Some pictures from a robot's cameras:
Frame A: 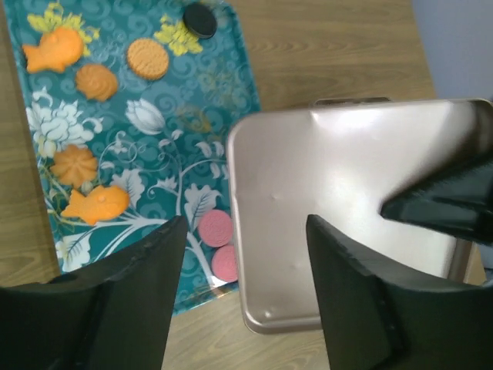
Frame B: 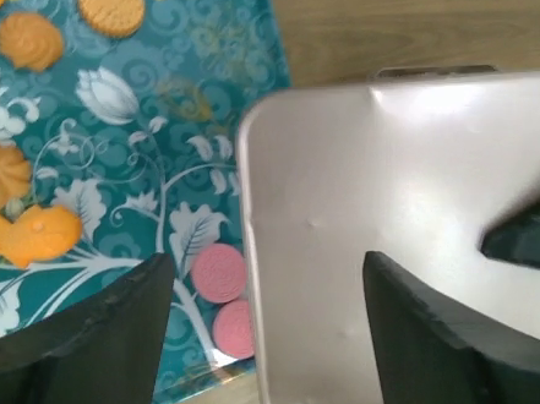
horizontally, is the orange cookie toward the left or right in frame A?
left
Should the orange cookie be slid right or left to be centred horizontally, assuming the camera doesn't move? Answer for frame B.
right
